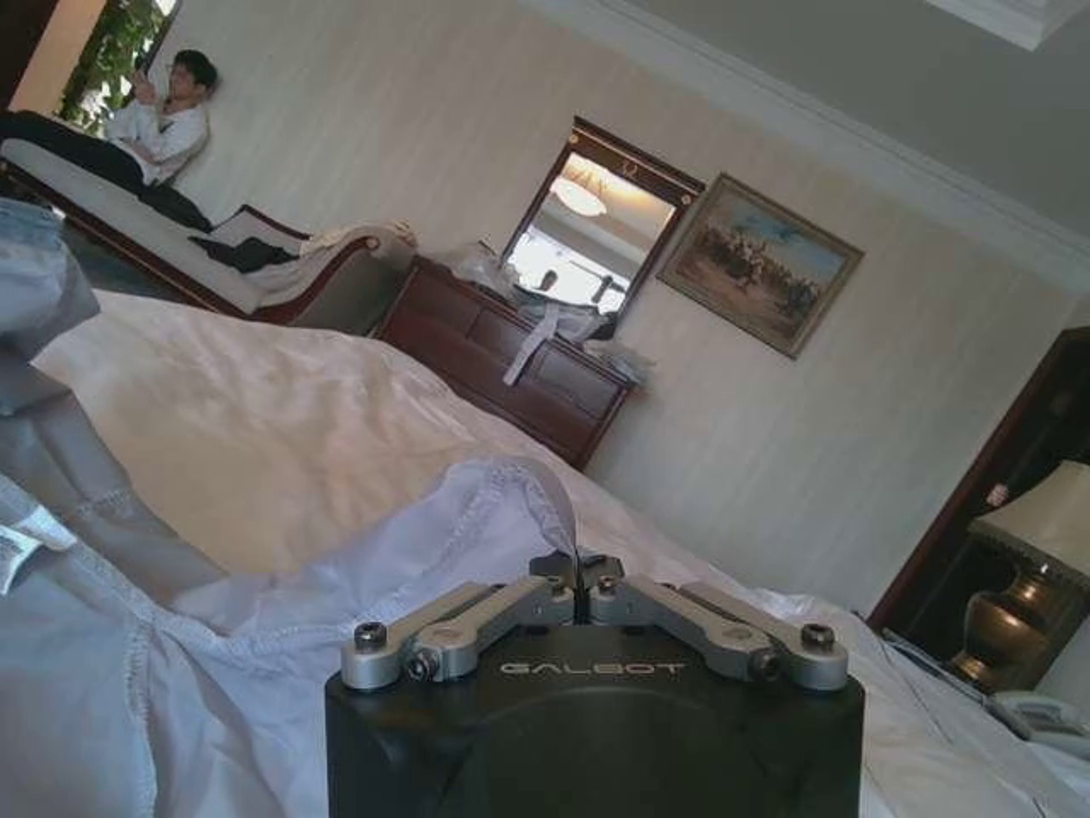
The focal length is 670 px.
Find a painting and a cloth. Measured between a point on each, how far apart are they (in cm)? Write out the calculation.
Painting: pixel (751, 259), depth ≈ 333.2 cm
Cloth: pixel (176, 137), depth ≈ 359.7 cm
Gap across the image ≈ 312.7 cm
Depth gap = 359.7 − 333.2 = 26.5 cm
Distance = √(gap across the image² + depth gap²) = √(312.7² + 26.5²) = 313.8 cm
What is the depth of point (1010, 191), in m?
3.05
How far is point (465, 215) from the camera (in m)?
3.56
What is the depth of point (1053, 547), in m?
1.85
